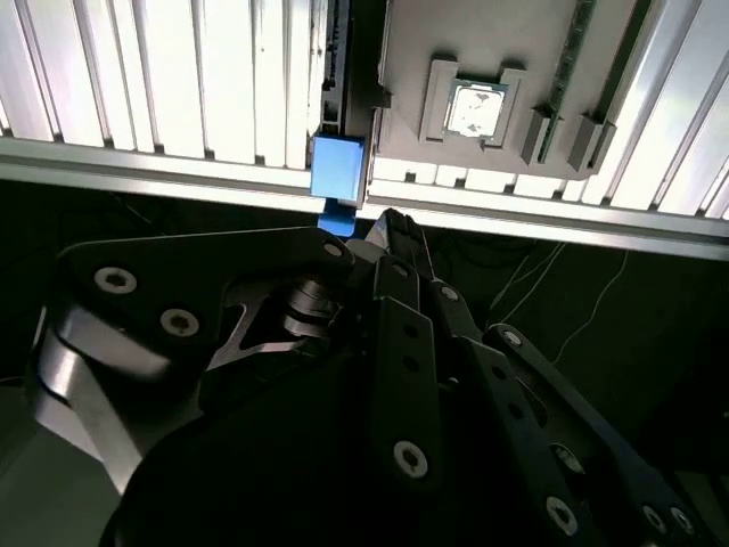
How wide is the processor chip seen at (474,107) where the fingers would close on it in millimetres? Just the number. 35
What depth would a depth sensor at the camera report for the processor chip seen at (474,107) in millimetres? Just the number. 305
